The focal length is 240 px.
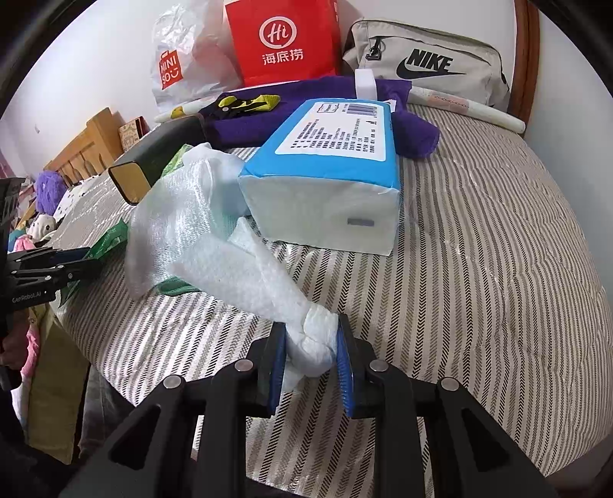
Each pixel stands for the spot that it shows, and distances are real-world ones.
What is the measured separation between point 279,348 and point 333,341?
28 millimetres

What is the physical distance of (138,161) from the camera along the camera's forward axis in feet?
0.574

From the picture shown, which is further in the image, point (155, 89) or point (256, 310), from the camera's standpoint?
point (155, 89)

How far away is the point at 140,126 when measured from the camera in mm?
647

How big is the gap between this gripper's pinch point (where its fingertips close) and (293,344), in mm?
27

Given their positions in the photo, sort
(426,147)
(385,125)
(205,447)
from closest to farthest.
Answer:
(205,447)
(385,125)
(426,147)

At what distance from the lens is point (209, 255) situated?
109mm

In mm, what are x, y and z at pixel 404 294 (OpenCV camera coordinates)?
(56, 21, 134)

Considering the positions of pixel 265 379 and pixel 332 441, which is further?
pixel 332 441

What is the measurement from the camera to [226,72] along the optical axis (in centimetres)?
41.2

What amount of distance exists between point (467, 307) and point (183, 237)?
0.190m

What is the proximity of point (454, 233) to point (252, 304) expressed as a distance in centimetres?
15.1

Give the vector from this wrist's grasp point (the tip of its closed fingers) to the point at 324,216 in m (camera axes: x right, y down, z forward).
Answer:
(0.006, -0.061, 0.002)

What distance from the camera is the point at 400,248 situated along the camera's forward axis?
0.153 m

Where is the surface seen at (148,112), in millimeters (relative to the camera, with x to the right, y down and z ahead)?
(-635, -575, 616)

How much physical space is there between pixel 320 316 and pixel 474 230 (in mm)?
146

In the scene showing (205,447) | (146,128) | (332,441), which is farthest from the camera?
(146,128)

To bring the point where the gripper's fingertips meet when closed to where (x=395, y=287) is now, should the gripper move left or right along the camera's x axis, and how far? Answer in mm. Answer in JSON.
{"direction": "right", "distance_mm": 50}

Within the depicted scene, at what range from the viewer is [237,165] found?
158 mm

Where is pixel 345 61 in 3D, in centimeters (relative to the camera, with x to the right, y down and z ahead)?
(7.4, -44.4, 38.2)

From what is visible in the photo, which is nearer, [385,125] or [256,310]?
[256,310]

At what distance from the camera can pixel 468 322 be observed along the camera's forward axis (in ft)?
0.383

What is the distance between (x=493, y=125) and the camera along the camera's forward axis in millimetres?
307

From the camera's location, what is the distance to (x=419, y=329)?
0.395ft

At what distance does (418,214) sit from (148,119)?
101.2 centimetres

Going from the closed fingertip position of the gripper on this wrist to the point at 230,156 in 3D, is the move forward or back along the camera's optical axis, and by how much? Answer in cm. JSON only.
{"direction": "forward", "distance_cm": 3.1}

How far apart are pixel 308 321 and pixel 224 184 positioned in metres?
0.112
